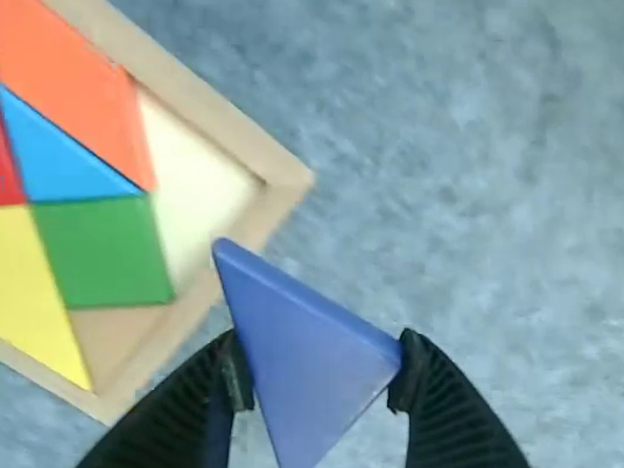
Input: I want to know how far pixel (594, 114) is from the camera.
(1) 8.4 centimeters
(2) 4.5 centimeters
(3) 29.1 centimeters
(4) 15.6 centimeters
Output: 4
Input: Guess how far pixel (257, 377) is from the lens.
(1) 4.1 centimeters
(2) 12.3 centimeters
(3) 5.9 centimeters
(4) 8.5 centimeters
Output: 2
Input: How far away from the viewer does pixel (548, 175) sit?
(1) 16.3 centimeters
(2) 34.3 centimeters
Output: 1
Input: Say the depth of pixel (383, 245).
(1) 17.3 centimeters
(2) 7.3 centimeters
(3) 11.2 centimeters
Output: 1
Input: Straight-line distance, pixel (383, 245) to pixel (430, 99)?
(1) 9.6 centimeters
(2) 19.4 centimeters
(3) 4.8 centimeters
Output: 3
Input: Guess how far pixel (447, 88) is from the lens.
(1) 15.4 centimeters
(2) 32.1 centimeters
Output: 1
